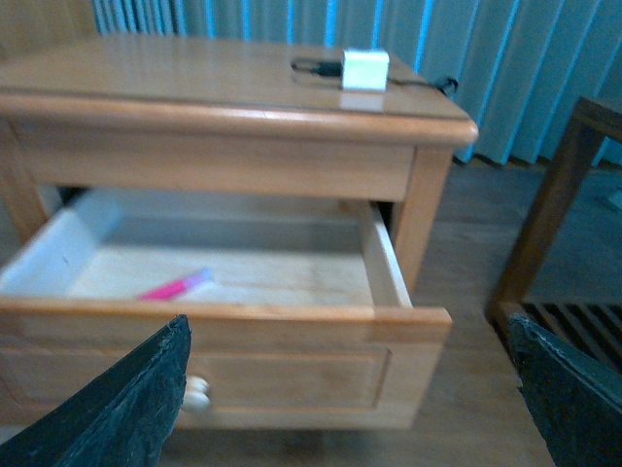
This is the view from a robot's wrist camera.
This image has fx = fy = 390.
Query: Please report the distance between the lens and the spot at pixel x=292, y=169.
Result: 14.8 in
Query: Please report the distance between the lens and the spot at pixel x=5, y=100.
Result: 12.8 in
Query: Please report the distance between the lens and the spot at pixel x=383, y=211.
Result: 17.6 in
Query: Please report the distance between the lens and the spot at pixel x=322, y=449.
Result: 22.9 in
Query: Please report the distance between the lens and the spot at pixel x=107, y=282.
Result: 16.8 in
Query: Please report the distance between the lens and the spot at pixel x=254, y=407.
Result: 12.4 in
